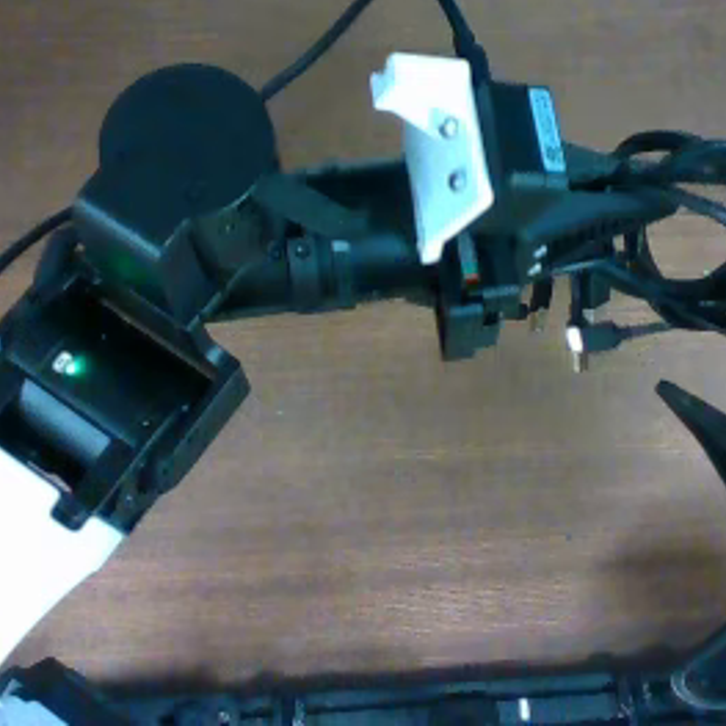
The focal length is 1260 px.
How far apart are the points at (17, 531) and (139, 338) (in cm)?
8.0
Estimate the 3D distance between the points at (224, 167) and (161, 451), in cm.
11.4
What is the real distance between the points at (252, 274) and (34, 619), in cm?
14.5
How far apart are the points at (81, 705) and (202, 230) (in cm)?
40.7
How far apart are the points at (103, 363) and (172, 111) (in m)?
0.100
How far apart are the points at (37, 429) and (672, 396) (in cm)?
27.5
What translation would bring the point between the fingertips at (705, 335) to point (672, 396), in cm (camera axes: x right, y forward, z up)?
-1.7, -1.0, -2.6
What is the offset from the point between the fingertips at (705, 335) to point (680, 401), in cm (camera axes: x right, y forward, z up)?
-1.4, -1.4, -2.8
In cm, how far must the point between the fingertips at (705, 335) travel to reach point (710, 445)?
4.9
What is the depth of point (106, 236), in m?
0.394
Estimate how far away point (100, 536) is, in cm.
44.3
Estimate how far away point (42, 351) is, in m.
0.449
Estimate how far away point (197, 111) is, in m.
0.408
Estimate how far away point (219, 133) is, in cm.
40.5
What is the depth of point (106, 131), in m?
0.405
